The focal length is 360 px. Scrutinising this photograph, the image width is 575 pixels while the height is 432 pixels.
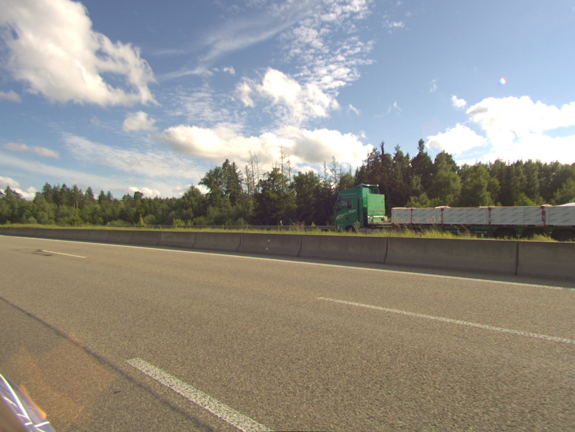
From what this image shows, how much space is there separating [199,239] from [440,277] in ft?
40.4

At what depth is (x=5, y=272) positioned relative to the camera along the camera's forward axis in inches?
429

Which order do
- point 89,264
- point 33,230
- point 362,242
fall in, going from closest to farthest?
point 362,242
point 89,264
point 33,230

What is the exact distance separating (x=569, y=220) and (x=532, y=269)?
11463 mm

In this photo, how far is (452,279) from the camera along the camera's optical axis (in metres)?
8.12

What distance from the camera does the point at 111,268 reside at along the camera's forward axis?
36.8 ft

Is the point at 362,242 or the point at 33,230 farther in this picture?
the point at 33,230

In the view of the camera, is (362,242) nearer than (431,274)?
No

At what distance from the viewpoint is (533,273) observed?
27.0 ft

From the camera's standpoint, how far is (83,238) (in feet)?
92.3

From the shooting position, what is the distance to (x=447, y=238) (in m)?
10.0

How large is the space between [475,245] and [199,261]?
8703 millimetres

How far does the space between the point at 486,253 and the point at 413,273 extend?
197 centimetres

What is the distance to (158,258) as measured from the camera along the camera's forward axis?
13780 millimetres

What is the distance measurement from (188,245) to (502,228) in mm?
16521

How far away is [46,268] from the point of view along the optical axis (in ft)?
38.0

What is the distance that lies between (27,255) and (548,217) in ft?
81.1

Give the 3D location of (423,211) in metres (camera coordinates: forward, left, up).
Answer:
(21.63, -8.30, 0.28)

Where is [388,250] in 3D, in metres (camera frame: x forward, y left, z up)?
(10.98, -3.12, -1.03)

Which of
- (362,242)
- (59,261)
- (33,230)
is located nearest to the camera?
(362,242)

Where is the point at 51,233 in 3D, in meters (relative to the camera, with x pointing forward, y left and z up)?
(33.26, 21.48, -1.57)

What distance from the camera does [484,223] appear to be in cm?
1933

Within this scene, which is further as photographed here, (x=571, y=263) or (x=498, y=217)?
(x=498, y=217)
